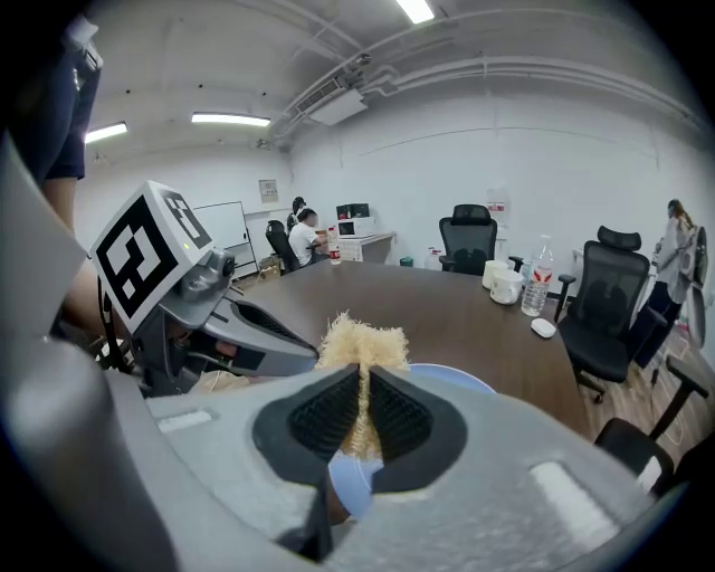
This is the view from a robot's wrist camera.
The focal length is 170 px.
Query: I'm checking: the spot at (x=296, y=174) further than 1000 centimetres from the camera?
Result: No
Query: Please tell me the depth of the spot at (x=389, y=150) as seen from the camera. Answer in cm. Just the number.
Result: 250.3
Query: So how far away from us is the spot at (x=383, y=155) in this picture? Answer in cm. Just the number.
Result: 259.9
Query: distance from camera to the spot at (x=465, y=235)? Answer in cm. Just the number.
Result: 139.2
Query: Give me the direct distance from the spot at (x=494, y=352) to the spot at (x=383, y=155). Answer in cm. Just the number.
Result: 331.7
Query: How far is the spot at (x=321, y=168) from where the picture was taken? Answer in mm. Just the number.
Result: 3520
